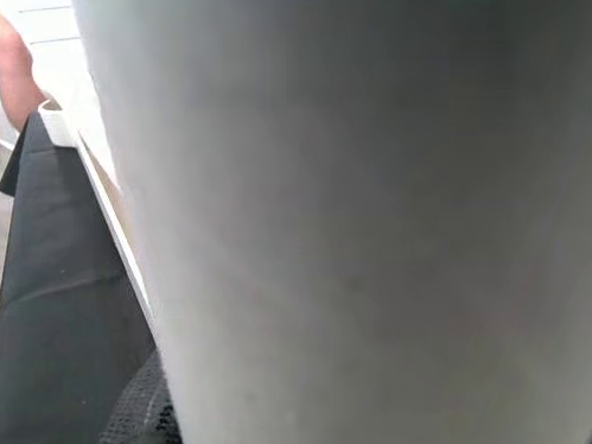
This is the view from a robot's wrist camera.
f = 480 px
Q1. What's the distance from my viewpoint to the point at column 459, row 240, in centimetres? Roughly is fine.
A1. approximately 4 cm

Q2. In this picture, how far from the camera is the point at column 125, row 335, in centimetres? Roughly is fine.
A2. approximately 27 cm

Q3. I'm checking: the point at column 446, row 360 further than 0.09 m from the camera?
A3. no

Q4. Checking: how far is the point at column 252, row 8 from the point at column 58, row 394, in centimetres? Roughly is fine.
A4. approximately 25 cm

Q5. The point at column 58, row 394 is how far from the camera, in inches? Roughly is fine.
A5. approximately 9 in

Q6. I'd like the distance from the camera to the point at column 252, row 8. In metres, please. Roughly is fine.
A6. approximately 0.04 m

